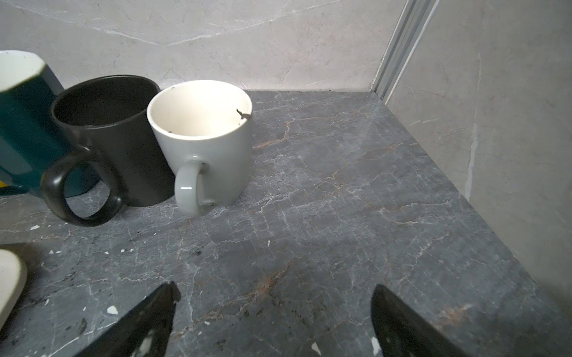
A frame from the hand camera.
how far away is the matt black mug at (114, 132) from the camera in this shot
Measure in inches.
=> 6.0 in.
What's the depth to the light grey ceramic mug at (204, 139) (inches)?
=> 5.5 in.
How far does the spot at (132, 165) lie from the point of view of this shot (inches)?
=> 7.0 in.
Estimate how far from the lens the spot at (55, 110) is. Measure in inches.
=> 6.2 in.
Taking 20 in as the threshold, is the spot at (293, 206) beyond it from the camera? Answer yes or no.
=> No.
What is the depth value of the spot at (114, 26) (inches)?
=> 12.9 in.
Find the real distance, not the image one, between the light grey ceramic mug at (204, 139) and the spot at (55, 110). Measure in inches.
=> 5.0 in.
